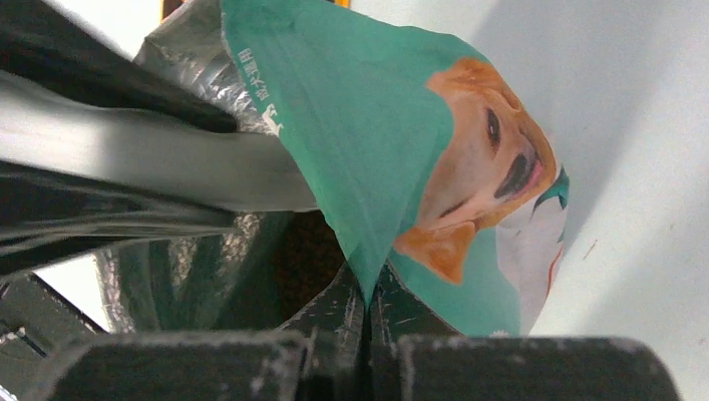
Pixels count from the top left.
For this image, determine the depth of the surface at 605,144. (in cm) 43.5 centimeters
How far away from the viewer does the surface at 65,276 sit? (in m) 0.503 meters
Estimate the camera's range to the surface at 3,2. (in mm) 82 millimeters
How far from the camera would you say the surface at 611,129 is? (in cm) 43.5 centimeters
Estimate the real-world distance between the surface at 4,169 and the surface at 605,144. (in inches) 19.0 inches
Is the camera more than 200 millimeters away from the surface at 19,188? No
